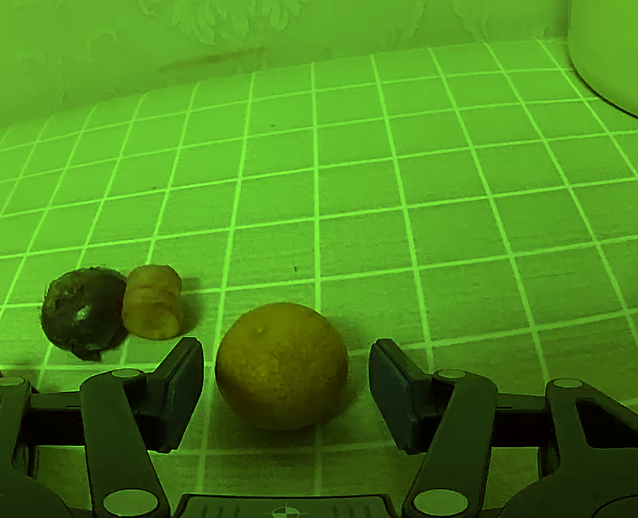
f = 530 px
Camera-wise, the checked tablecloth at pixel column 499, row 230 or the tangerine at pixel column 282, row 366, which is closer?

The tangerine.

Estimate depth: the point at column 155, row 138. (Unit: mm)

287 millimetres.

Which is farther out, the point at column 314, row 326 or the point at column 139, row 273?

The point at column 139, row 273.

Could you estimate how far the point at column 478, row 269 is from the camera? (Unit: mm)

193 millimetres.

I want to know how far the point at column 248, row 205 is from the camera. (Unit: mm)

237 millimetres.

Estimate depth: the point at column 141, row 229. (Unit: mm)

239 millimetres.

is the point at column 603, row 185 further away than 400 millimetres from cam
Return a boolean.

False

